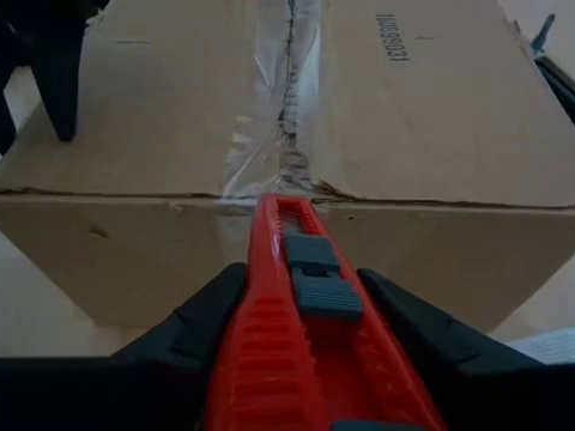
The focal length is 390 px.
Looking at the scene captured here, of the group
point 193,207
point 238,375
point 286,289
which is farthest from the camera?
point 193,207

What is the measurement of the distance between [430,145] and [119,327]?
26.3cm

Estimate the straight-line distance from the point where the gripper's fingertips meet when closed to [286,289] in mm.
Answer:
27

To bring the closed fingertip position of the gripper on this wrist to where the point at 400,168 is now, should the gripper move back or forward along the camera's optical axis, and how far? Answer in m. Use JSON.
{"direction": "forward", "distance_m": 0.076}

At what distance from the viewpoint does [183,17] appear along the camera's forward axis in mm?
263

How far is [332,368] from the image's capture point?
0.245 feet

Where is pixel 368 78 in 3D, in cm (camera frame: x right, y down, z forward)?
(4.6, -7.9, 22.7)

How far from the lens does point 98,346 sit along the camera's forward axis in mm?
299

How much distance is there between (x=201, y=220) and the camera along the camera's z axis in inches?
7.16

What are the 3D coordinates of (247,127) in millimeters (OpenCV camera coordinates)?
(-21, -46, 205)

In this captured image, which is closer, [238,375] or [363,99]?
[238,375]

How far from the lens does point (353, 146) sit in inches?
7.68

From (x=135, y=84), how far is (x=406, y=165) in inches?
6.17

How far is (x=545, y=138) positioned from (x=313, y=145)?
0.12 meters

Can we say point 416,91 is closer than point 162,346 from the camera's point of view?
No

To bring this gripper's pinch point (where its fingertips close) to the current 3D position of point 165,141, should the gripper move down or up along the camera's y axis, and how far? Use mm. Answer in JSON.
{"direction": "up", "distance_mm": 57}

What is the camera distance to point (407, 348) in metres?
0.07

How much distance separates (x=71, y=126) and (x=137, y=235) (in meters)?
0.07

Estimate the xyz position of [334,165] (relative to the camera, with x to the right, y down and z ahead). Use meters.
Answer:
(0.022, -0.024, 0.188)

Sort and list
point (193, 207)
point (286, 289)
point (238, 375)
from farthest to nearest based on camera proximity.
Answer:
point (193, 207) → point (286, 289) → point (238, 375)

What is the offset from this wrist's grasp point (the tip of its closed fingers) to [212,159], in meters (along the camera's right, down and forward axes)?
(-0.041, -0.047, 0.080)

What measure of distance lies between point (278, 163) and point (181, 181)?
0.155 ft

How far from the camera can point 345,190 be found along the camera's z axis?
0.584ft

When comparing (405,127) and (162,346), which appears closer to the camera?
(162,346)

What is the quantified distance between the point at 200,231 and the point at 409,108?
127 mm

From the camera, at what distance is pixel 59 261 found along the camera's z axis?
21.3 centimetres

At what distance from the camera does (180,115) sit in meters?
0.21
